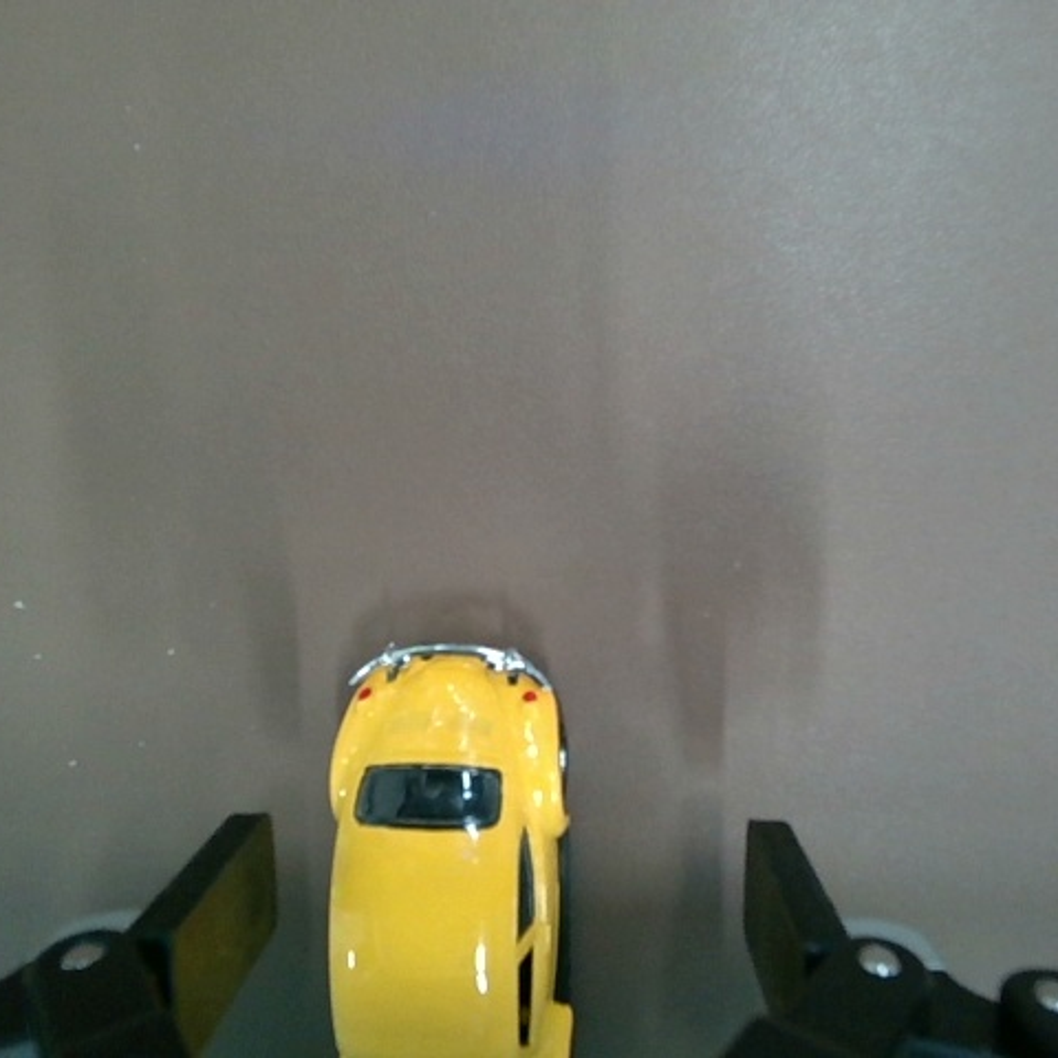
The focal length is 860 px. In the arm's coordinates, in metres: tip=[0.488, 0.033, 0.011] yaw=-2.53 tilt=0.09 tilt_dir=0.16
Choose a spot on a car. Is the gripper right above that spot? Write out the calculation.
Car: pixel (448, 862)
Where the gripper would land: (517, 842)
Offset right in the image ≈ -0.010 m
Offset up in the image ≈ 0.002 m
Image right, in the arm's axes = (cos(yaw), sin(yaw)) = (cos(-2.53), sin(-2.53)) = (-0.819, -0.574)
Image up, in the arm's axes = (-sin(yaw), cos(yaw)) = (0.574, -0.819)
Move = offset right · image right + offset up · image up = -0.010 · (-0.819, -0.574) + 0.002 · (0.574, -0.819) = (0.009, 0.004) m
New position = tip + move = (0.488, 0.033) + (0.009, 0.004) = (0.497, 0.037) m
Distance to move = √(0.009² + 0.004²) = 0.010 m
Lined up (within 0.02 m)? 0.010 < 0.02, so yes
